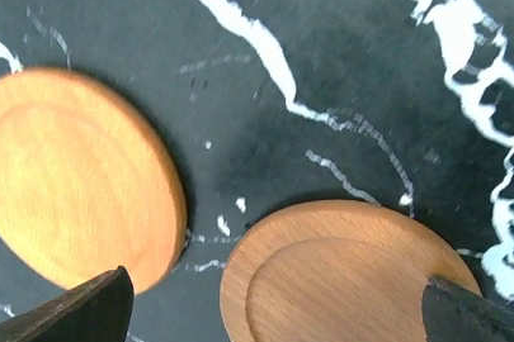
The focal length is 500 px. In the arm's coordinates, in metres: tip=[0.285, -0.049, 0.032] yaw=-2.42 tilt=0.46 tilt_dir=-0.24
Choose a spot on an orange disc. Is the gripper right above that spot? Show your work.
Orange disc: pixel (75, 177)
Where the gripper would land: (288, 260)
Gap right in the picture: about -0.078 m
Gap up in the picture: about 0.018 m
Picture right, in the arm's axes = (cos(yaw), sin(yaw)) = (cos(-2.42), sin(-2.42)) = (-0.751, -0.661)
Picture up, in the arm's axes = (-sin(yaw), cos(yaw)) = (0.661, -0.751)
Move = gap right * picture right + gap up * picture up = -0.078 * (-0.751, -0.661) + 0.018 * (0.661, -0.751) = (0.070, 0.038) m
Target = tip + move = (0.285, -0.049) + (0.070, 0.038) = (0.355, -0.011) m
Length of the move = sqrt(0.070^2 + 0.038^2) = 0.080 m
Lined up (within 0.02 m)? 0.080 >= 0.02, so no
